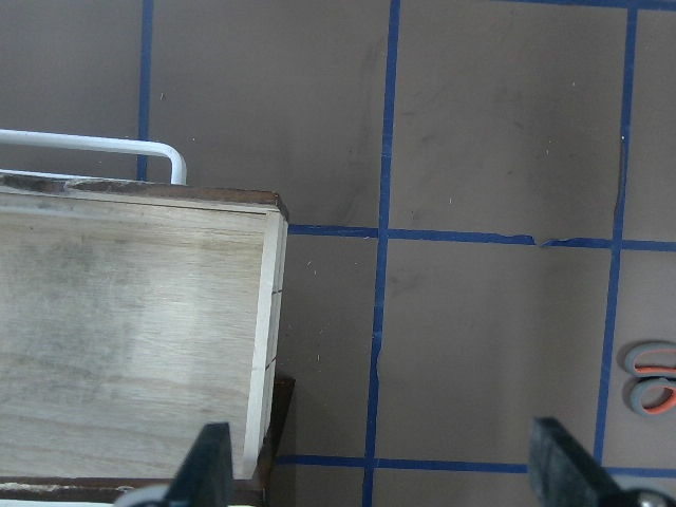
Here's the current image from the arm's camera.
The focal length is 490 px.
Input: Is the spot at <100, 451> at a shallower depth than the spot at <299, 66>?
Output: yes
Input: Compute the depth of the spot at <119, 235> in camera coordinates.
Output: approx. 38 cm
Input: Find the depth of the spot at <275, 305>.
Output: approx. 36 cm
